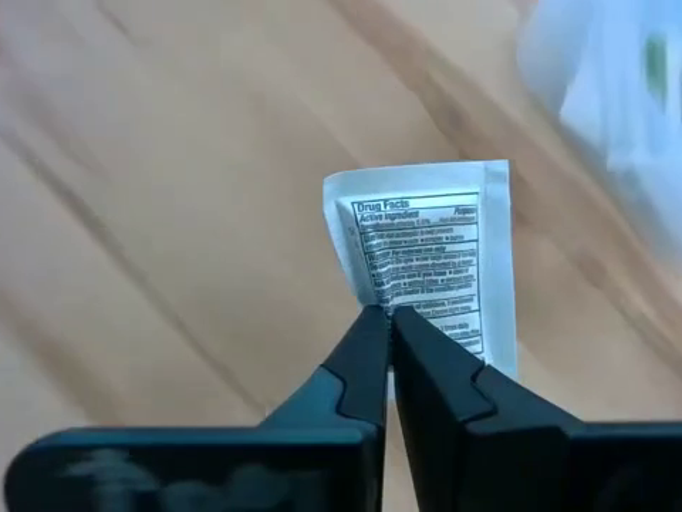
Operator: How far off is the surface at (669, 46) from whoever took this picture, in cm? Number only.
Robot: 15.6
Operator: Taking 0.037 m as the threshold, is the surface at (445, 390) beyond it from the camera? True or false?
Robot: True.
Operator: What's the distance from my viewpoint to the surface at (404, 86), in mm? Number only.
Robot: 170
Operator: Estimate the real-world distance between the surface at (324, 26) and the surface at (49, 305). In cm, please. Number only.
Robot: 13.9
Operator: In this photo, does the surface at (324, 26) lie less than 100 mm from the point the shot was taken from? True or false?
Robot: False.
